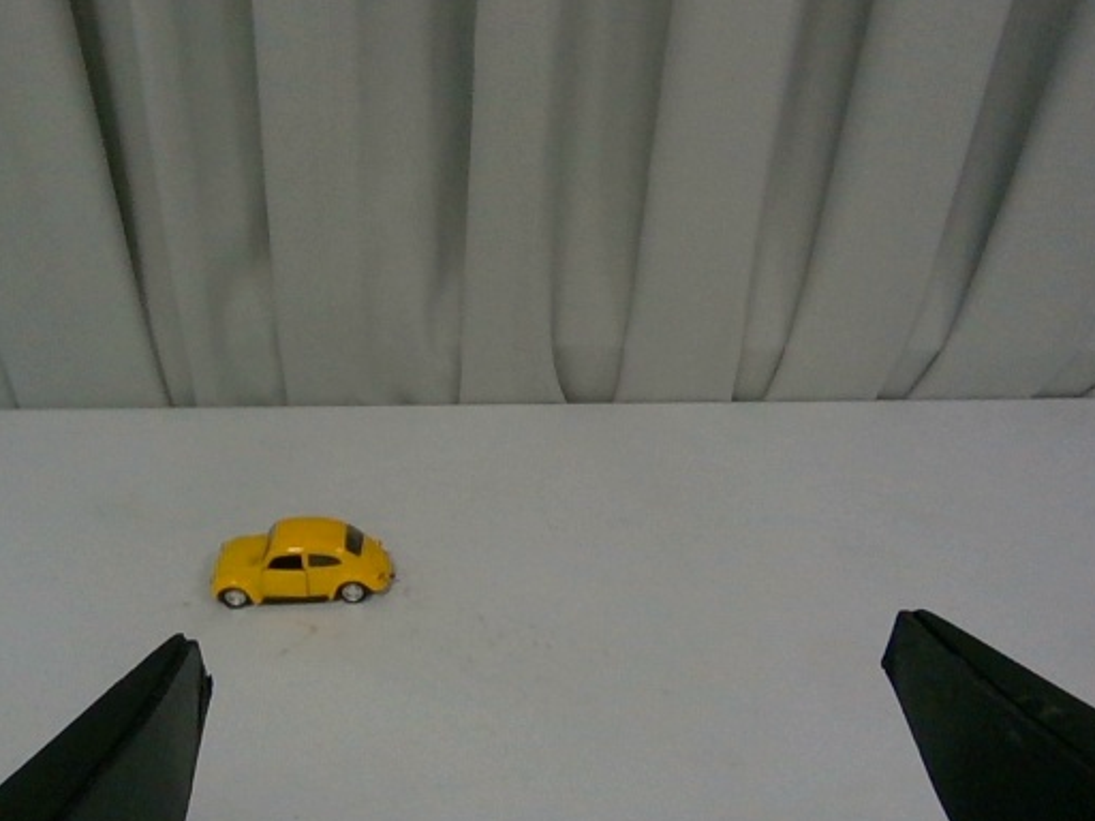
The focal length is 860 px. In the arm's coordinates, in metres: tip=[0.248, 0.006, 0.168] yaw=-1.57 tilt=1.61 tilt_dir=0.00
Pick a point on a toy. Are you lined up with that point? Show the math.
Toy: at (309, 559)
Where the gripper would land if it went straight down: below the image
Gap right in the image: about -0.080 m
Gap up in the image: about 0.289 m
Image right, in the arm's axes = (cos(yaw), sin(yaw)) = (cos(-1.57), sin(-1.57)) = (0.001, -1.000)
Image up, in the arm's axes = (-sin(yaw), cos(yaw)) = (1.000, 0.001)
Move = gap right * image right + gap up * image up = -0.080 * (0.001, -1.000) + 0.289 * (1.000, 0.001) = (0.289, 0.080) m
New position = tip + move = (0.248, 0.006) + (0.289, 0.080) = (0.537, 0.086) m
Length of the move = sqrt(0.289^2 + 0.080^2) = 0.300 m
Lined up (within 0.02 m)? 0.300 >= 0.02, so no
